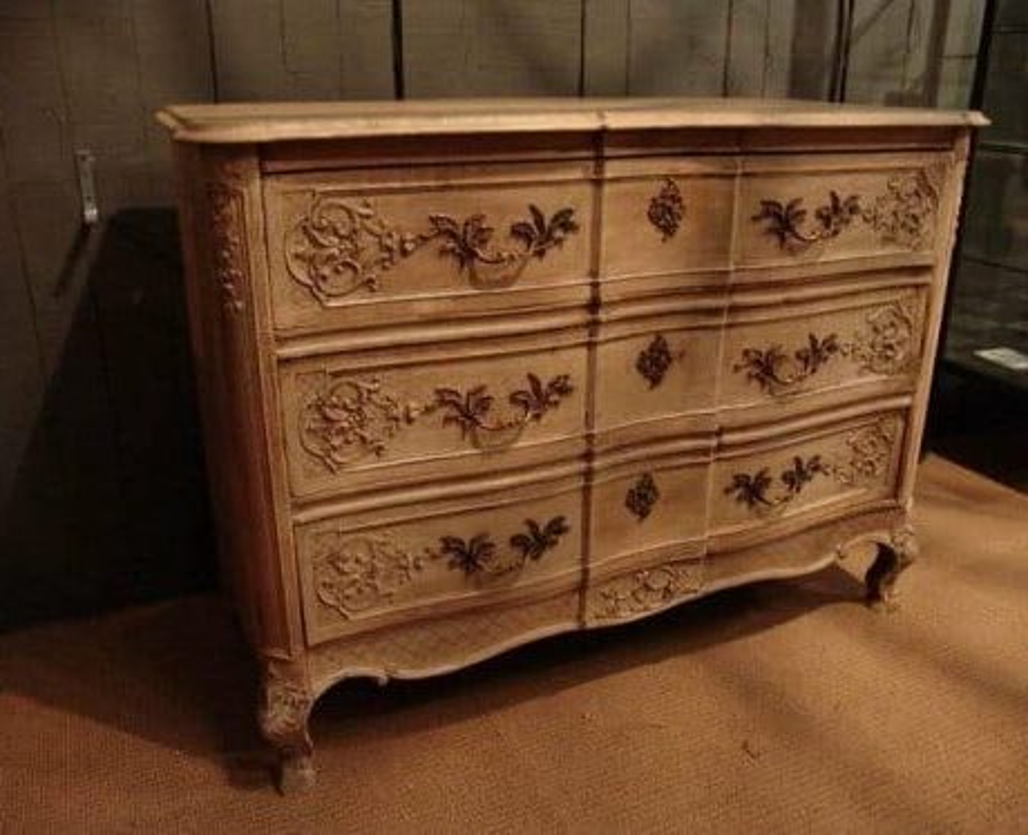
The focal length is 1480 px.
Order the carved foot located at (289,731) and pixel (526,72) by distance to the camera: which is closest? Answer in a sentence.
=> Comparing the carved foot located at (289,731) with pixel (526,72), the nearer to the camera is the carved foot located at (289,731).
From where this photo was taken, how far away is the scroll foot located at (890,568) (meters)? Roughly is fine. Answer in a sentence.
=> The scroll foot located at (890,568) lies at roughly 2.6 meters from the camera.
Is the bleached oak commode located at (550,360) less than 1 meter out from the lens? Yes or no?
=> no
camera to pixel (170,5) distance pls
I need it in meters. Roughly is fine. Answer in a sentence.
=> Seen from the camera, pixel (170,5) lies at a depth of 2.3 meters.
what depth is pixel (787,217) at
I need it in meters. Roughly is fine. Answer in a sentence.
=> From the viewpoint of this photo, pixel (787,217) is 2.2 meters away.
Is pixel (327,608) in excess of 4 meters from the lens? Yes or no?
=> no
